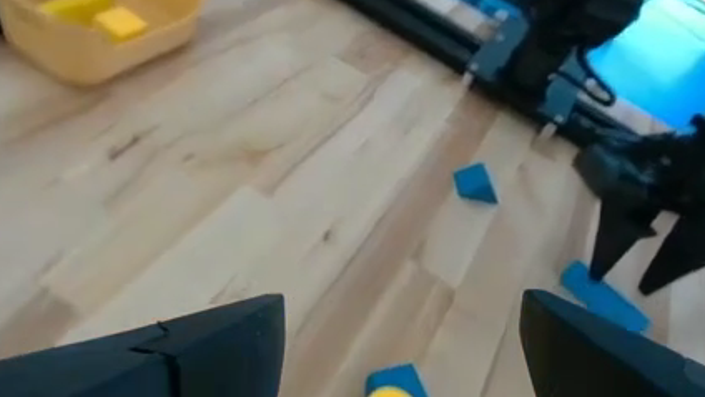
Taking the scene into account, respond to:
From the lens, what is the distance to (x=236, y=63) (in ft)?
1.640

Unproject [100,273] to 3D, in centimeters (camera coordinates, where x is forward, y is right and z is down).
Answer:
(31.6, -14.9, 4.4)

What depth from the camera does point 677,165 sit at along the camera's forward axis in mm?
400

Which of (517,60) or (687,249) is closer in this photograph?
(687,249)

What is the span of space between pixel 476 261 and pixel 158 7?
0.360m

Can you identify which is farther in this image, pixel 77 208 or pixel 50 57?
pixel 50 57

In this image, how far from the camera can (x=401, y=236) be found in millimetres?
424

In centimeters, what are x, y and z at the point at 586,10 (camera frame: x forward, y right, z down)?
(52.3, 22.4, -18.0)

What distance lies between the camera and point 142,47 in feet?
1.402

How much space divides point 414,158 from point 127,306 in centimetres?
28.4

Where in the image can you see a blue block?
(416, 391)

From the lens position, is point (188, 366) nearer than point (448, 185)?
Yes

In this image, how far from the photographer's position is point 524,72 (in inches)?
23.71

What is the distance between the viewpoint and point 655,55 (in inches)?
128.80

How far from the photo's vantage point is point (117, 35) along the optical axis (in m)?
0.417

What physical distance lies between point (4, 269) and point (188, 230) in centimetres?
10.7

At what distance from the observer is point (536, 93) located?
24.05 inches

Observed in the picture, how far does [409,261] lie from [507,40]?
0.382 meters
